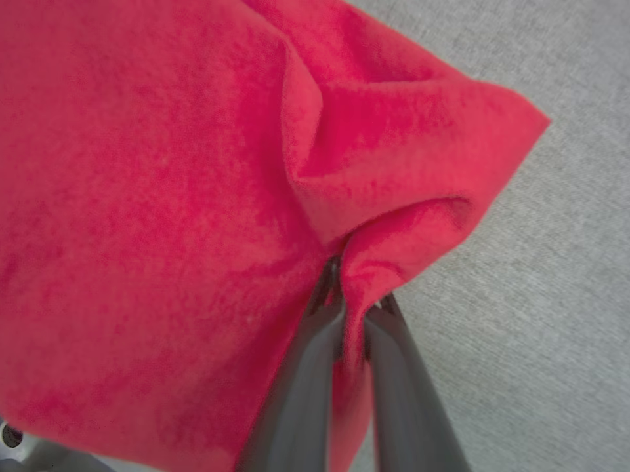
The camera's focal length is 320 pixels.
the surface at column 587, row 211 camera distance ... 11 centimetres
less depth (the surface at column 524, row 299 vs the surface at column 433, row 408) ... The surface at column 433, row 408
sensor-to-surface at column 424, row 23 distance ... 12 centimetres
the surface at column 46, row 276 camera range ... 12 centimetres
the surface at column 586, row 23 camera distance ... 12 centimetres
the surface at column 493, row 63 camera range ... 12 centimetres
